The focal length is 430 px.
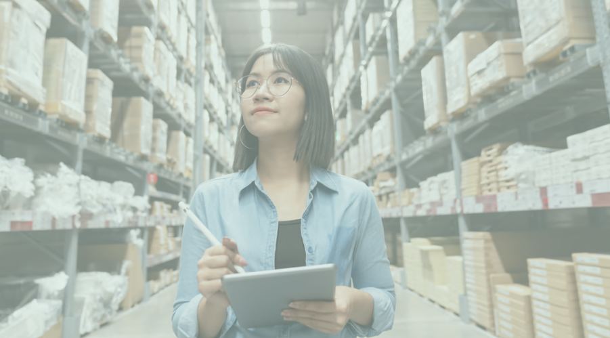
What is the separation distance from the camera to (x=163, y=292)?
573 cm

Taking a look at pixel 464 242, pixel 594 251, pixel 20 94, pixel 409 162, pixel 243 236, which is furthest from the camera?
pixel 409 162

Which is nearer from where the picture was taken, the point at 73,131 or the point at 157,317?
the point at 73,131

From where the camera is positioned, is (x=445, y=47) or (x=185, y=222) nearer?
(x=185, y=222)

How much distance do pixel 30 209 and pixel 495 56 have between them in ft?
11.2

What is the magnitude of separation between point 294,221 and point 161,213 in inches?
197

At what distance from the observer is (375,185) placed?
7.14 meters

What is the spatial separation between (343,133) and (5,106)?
8.23 m

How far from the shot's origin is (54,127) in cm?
309

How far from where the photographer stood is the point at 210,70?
961cm

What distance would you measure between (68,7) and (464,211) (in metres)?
3.62

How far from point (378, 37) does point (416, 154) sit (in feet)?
7.54

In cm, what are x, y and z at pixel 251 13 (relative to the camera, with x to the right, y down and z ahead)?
(-148, -429, 1190)

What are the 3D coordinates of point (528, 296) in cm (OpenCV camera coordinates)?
(150, 85, 288)

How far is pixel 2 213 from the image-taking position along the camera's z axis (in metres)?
2.48

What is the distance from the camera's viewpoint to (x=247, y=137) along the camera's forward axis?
1650mm

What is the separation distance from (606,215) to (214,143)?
7.81 metres

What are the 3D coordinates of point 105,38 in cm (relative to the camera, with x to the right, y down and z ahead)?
(-188, -122, 405)

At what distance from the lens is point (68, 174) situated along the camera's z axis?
125 inches

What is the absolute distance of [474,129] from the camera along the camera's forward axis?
188 inches

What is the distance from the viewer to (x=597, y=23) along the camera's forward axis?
221 centimetres

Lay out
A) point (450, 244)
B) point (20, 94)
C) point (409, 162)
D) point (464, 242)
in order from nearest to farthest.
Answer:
point (20, 94)
point (464, 242)
point (450, 244)
point (409, 162)
